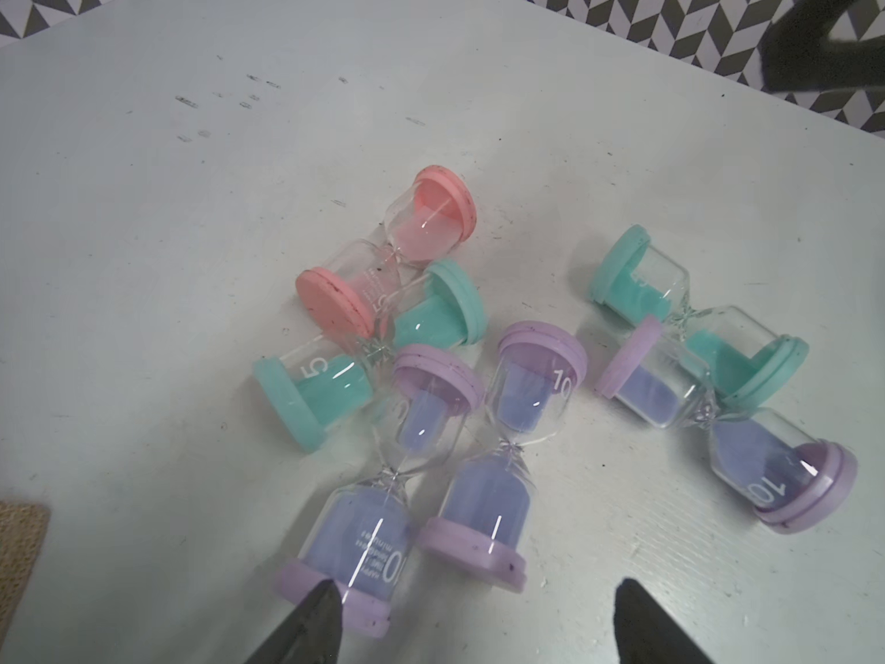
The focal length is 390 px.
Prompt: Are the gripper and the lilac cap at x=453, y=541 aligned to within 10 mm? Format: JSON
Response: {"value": false}

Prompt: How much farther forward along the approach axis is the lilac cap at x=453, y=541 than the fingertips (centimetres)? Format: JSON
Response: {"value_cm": 3.1}

